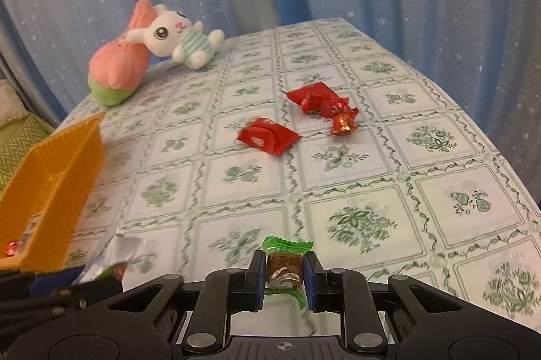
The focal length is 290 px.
1. Give the depth of the red candy near (266, 135) relative to the camera. (Unit: mm)
About 296 millimeters.
2. Would the red candy near (266, 135) make it through a 20 millimeters-wide passage?
No.
3. What's the physical length of the red candy near (266, 135)? (Unit: mm)
About 50 millimeters.
4. How far is the white bunny plush from me, looking through this camera? (Unit: mm)
About 477 millimeters.
